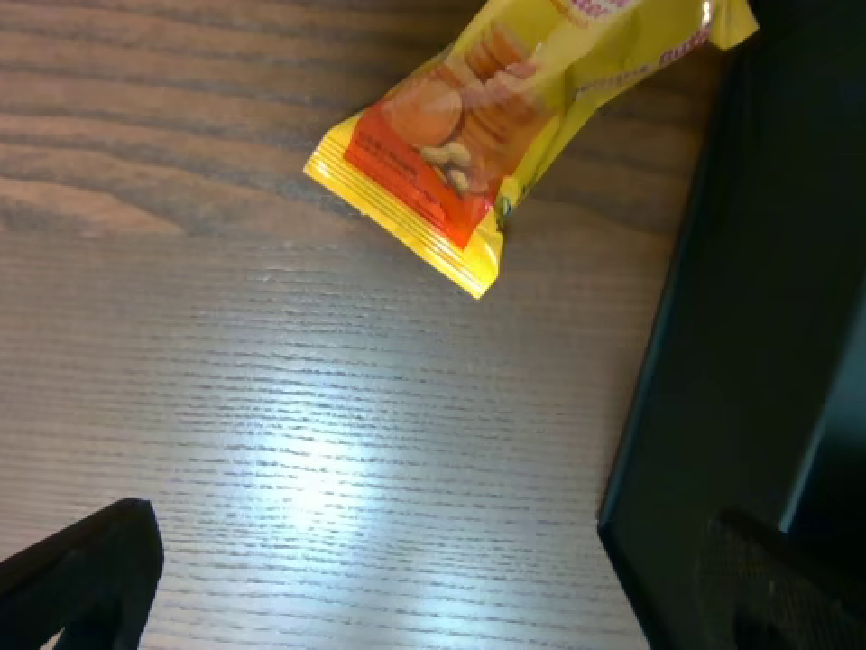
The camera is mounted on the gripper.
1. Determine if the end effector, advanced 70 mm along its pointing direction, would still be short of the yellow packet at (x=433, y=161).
Yes
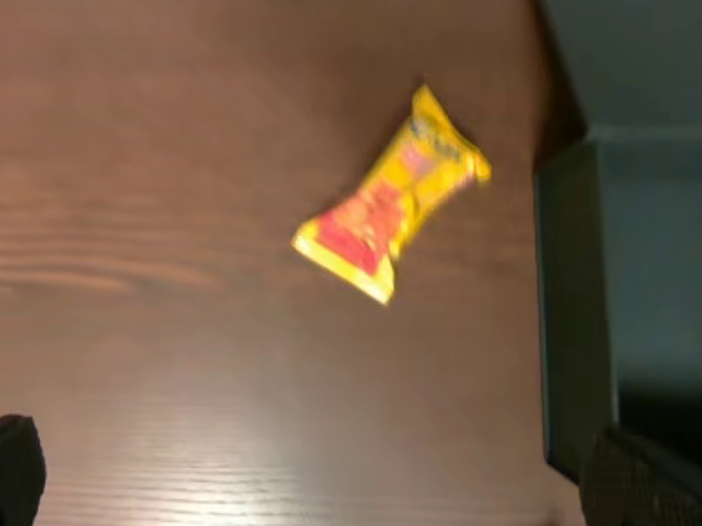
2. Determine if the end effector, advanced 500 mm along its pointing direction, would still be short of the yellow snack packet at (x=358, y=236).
No
